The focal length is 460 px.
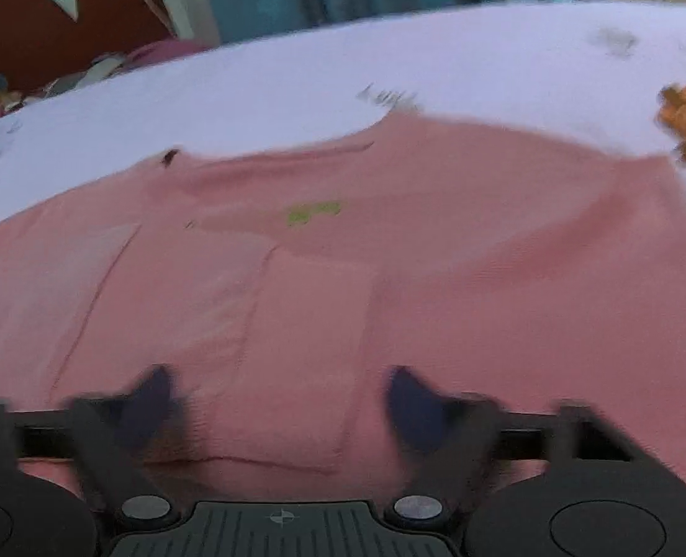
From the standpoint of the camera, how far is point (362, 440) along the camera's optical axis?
0.550 feet

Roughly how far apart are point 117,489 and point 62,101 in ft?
2.076

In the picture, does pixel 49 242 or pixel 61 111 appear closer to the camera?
pixel 49 242

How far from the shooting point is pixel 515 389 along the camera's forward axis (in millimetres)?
171

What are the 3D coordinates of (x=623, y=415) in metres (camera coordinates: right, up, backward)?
(0.113, -0.054, -0.155)

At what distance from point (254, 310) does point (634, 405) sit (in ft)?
0.583

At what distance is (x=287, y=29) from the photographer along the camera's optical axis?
1.184m

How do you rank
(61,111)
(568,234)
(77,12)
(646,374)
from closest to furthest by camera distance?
(646,374) < (568,234) < (61,111) < (77,12)

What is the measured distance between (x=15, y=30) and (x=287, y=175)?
1.677 meters

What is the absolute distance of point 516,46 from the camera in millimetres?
359

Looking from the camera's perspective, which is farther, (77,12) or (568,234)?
(77,12)

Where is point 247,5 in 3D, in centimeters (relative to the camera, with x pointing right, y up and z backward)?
(-25.1, 77.9, -113.8)

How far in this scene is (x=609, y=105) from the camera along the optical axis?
28.9 cm

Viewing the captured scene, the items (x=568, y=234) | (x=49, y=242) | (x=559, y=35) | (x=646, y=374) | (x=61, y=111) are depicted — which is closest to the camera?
(x=646, y=374)

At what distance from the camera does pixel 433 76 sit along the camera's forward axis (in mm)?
349

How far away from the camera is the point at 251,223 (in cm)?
26.2

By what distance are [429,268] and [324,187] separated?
90 mm

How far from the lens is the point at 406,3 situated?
1121 mm

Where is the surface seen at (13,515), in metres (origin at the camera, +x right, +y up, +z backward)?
(-0.043, -0.033, -0.045)

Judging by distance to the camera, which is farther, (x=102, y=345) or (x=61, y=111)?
(x=61, y=111)

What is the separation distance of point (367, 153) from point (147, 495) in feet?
0.845

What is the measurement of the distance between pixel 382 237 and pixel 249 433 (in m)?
0.118

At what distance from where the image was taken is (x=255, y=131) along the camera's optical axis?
0.344 metres
